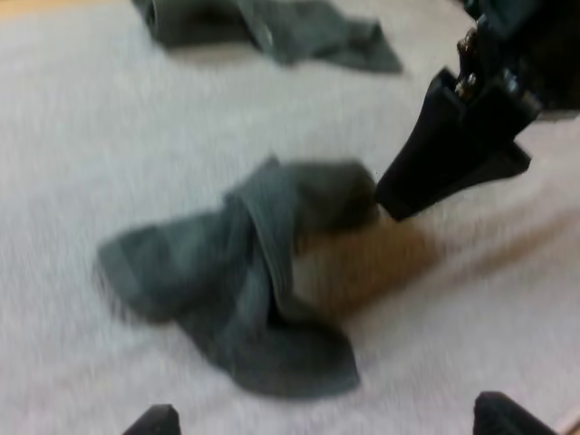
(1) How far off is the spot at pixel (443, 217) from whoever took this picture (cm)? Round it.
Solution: 47 cm
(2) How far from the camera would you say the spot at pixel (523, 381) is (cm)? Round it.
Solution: 39 cm
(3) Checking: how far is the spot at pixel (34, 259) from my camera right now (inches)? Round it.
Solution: 15 in
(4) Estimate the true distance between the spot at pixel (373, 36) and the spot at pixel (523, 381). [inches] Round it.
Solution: 16 in
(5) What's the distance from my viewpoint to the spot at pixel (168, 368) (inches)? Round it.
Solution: 14 in
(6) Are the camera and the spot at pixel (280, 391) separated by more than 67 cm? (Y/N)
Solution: N
